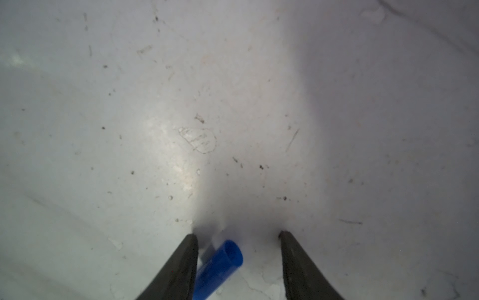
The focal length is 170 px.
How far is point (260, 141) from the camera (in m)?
0.085
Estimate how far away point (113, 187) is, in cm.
9.1
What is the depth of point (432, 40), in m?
0.075
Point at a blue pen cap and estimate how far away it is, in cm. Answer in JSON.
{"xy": [220, 265], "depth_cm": 8.8}
